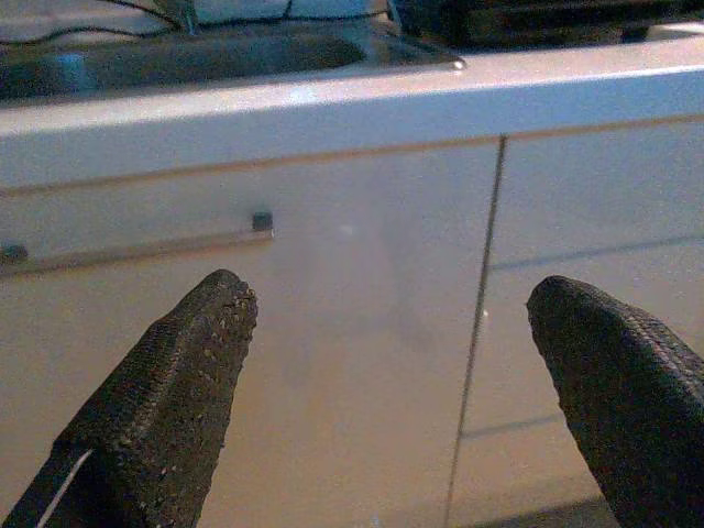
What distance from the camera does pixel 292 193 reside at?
336mm

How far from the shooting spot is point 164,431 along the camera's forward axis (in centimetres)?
6.2

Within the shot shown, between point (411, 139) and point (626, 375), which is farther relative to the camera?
point (411, 139)

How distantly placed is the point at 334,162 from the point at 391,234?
8.1 cm

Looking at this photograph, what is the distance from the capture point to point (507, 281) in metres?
0.431

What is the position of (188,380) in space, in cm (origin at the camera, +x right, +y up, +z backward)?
(-2.6, -1.8, -7.0)

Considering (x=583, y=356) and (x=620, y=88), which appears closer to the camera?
(x=583, y=356)

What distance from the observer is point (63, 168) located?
11.23 inches

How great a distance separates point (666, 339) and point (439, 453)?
1.842 feet

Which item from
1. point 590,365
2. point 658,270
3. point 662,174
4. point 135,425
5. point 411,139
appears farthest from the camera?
point 658,270

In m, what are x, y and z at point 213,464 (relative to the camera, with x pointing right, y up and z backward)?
(-0.025, -0.036, -0.080)

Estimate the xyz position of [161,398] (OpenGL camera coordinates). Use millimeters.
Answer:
(-27, -19, -62)

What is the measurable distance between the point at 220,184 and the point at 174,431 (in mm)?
277

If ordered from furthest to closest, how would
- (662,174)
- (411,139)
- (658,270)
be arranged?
(658,270), (662,174), (411,139)

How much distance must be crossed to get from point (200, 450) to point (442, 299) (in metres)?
0.372

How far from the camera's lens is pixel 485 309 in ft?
1.467

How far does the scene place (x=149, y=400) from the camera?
0.061 metres

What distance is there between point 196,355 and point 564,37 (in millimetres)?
492

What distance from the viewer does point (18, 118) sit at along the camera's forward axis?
0.299 m

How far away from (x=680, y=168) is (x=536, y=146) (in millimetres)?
146

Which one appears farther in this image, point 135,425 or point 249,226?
point 249,226

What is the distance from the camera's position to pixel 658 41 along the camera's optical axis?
422 millimetres

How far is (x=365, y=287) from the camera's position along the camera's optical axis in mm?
402
